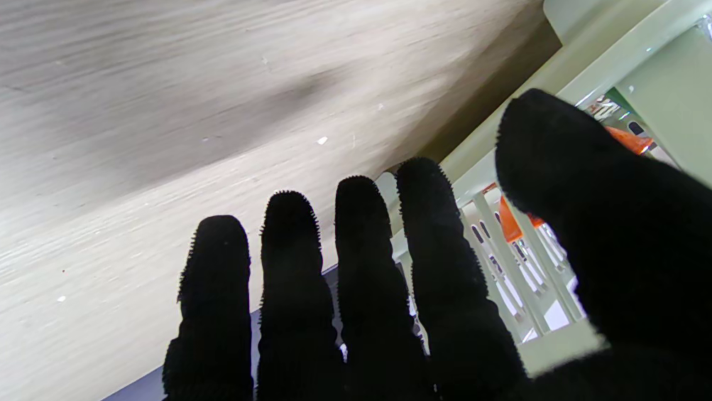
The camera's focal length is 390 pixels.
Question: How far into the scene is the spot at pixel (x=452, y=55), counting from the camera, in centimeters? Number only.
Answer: 21.4

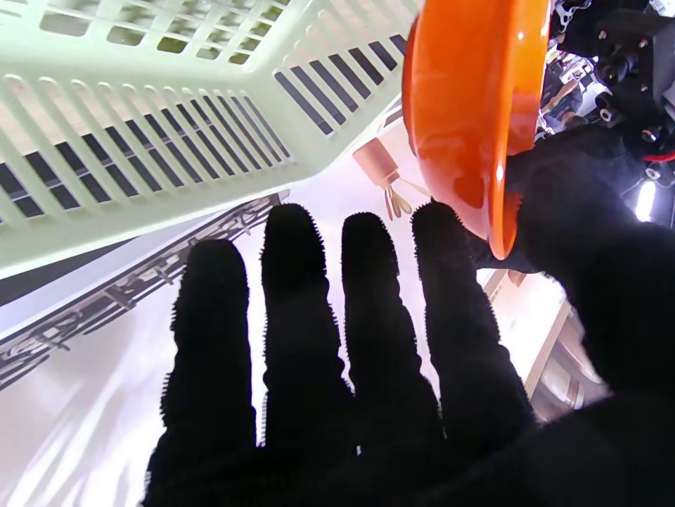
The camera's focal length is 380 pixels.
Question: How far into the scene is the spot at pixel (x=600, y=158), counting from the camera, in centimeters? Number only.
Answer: 22.0

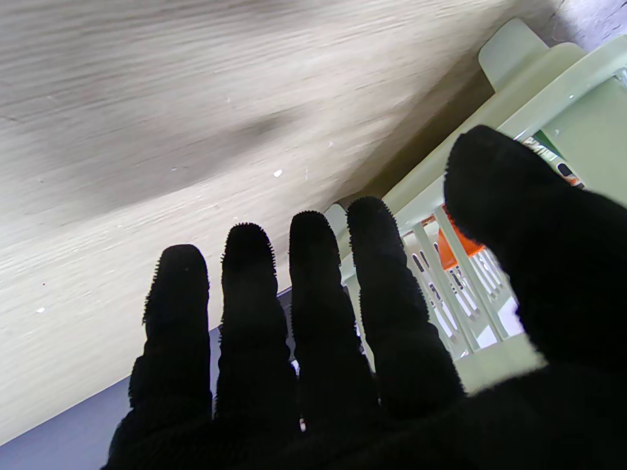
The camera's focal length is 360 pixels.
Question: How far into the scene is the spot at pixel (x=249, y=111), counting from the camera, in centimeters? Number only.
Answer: 15.4

